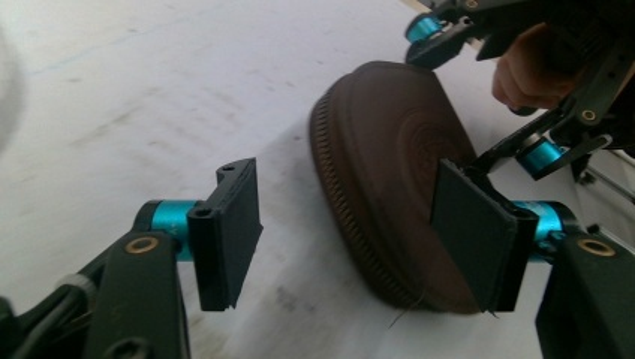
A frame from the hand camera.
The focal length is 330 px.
| the point at 24,302 distance from lens | 3.5 inches |
| Euclidean distance the point at 397,81 to the point at 396,277 | 3.4 inches |
| the point at 541,129 camera distance | 5.6 inches |
| nearer the camera, the point at 397,81 or the point at 484,105 | the point at 397,81 |
| camera-to-point at 256,344 distance | 4.2 inches |
| the point at 396,277 camera range | 4.7 inches |
| distance from camera to the point at 210,334 | 4.0 inches |
